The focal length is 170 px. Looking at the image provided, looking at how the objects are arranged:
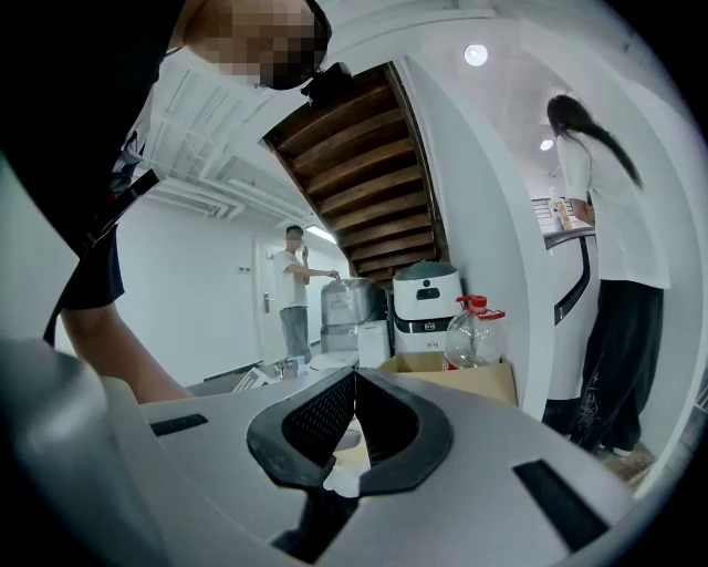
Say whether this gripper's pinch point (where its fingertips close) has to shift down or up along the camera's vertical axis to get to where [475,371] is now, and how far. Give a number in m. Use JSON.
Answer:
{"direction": "down", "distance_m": 0.261}

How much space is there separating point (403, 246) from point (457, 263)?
713 millimetres

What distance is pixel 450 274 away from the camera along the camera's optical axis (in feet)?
3.52

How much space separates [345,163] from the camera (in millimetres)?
1394

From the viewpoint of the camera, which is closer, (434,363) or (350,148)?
(434,363)

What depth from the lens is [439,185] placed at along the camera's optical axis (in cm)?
153.1

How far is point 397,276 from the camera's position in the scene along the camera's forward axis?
1.25 m

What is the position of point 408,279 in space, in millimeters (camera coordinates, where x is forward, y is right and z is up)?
(1159, 368, 41)

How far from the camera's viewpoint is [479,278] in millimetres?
830

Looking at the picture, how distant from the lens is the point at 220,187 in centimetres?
139.1

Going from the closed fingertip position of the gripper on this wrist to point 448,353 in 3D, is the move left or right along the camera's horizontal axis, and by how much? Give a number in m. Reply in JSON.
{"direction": "right", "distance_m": 0.388}

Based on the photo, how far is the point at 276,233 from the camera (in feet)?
8.77

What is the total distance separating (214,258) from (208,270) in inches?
7.15

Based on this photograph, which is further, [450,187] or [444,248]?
[444,248]

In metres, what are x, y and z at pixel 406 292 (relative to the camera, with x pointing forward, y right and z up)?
(1.159, 0.351, -0.053)

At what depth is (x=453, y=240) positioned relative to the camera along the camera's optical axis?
156.3 cm

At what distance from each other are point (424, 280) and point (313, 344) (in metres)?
2.72

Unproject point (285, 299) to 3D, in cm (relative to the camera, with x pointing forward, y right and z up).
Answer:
(140.2, -62.1, -12.4)

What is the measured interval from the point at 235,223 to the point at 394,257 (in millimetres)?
2376

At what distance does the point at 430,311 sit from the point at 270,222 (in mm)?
2771

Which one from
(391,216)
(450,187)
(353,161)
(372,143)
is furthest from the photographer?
(391,216)

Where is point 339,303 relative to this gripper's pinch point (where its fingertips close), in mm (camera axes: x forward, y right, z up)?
(1360, -150, -111)

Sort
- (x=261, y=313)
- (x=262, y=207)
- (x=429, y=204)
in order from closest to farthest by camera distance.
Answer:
(x=429, y=204) → (x=262, y=207) → (x=261, y=313)

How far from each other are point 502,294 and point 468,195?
21.45 inches

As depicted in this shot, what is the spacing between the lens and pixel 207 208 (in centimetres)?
162.2

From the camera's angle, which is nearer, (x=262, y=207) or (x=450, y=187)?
(x=450, y=187)

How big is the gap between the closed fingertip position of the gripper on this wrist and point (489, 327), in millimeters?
637
